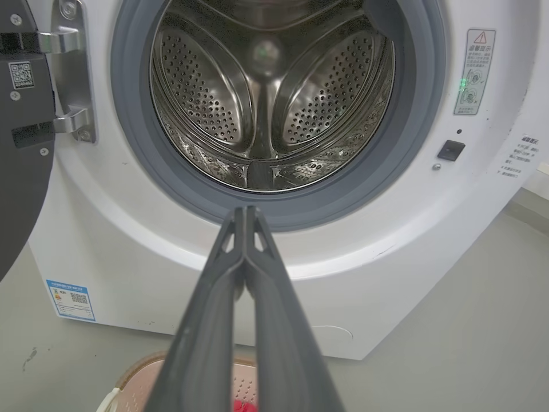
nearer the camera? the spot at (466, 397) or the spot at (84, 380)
The spot at (84, 380).
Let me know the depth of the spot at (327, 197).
15.5 inches.
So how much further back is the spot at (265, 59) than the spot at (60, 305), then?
5.4 inches.
